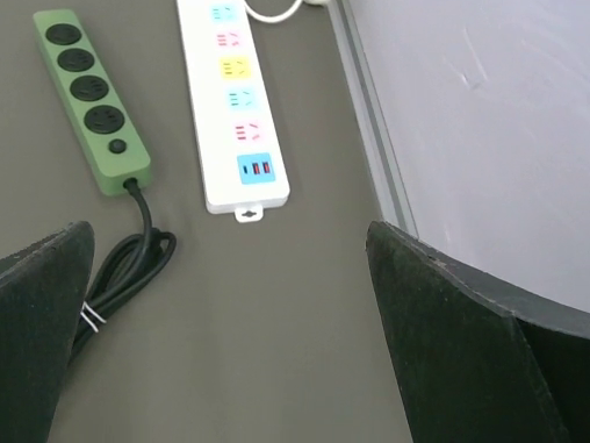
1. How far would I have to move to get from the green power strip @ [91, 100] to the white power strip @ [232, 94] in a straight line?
14.3 centimeters
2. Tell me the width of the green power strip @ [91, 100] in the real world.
5.0 centimeters
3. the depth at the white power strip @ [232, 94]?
48.0 centimeters
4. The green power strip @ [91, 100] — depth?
43.5 centimeters
